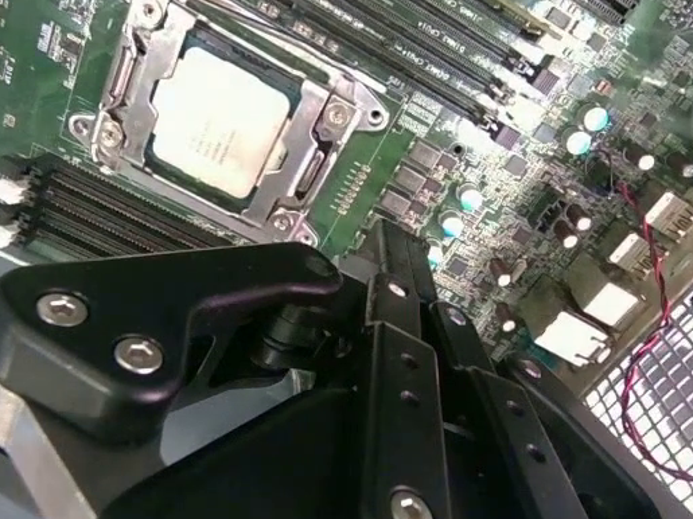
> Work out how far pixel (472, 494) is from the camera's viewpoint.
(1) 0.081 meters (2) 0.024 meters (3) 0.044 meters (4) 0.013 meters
(1)
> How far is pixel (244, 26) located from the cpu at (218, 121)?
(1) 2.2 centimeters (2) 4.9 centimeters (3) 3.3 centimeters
(3)
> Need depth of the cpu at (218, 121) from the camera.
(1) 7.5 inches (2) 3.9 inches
(1)
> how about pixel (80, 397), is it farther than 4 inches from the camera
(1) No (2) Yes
(1)
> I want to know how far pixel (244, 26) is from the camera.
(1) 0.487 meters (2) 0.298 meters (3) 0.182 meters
(3)
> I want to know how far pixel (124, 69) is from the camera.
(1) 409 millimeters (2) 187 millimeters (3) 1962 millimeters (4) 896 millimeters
(2)
